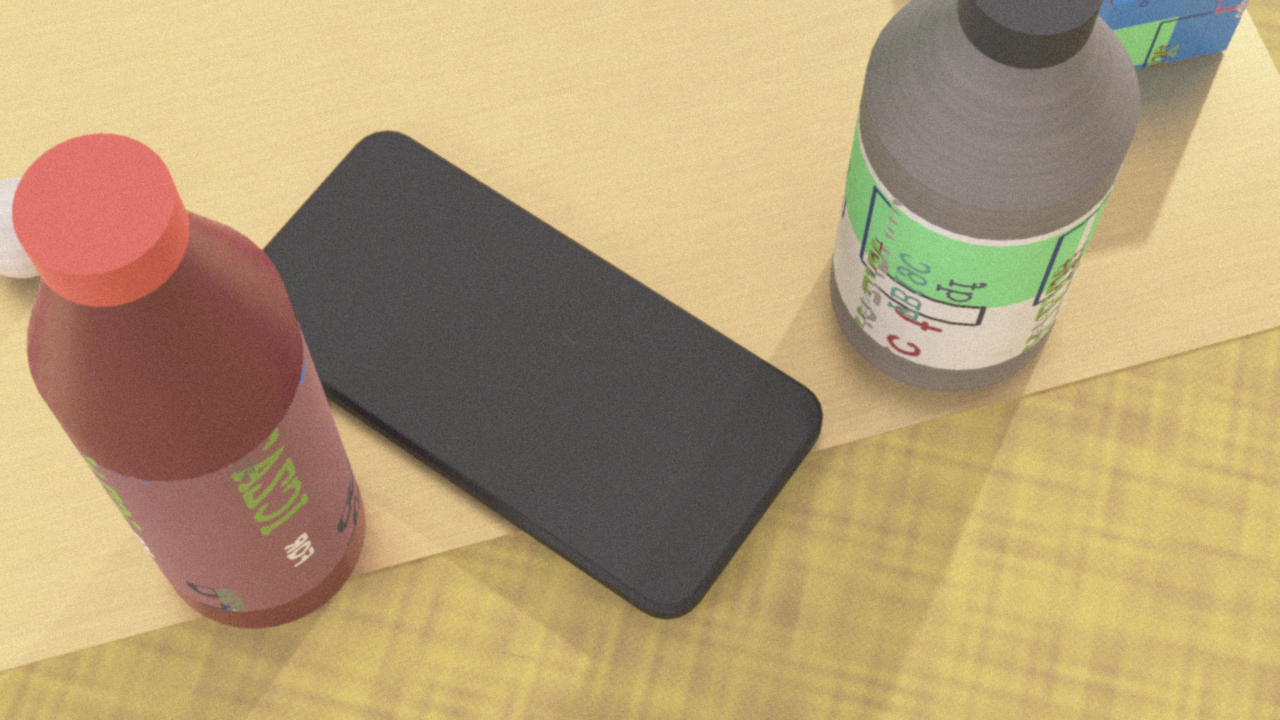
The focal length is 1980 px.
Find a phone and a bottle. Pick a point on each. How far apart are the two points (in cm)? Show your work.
Phone: pixel (539, 373), depth ≈ 53.6 cm
Bottle: pixel (186, 385), depth ≈ 39.5 cm
Offset in the image plane ≈ 6.3 cm
Depth offset = 53.6 - 39.5 = 14.1 cm
Total distance = √(offset in the image plane² + depth offset²) = √(6.3² + 14.1²) = 15.4 cm
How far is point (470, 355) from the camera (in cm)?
53.8
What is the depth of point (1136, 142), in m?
0.57
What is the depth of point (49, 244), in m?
0.36
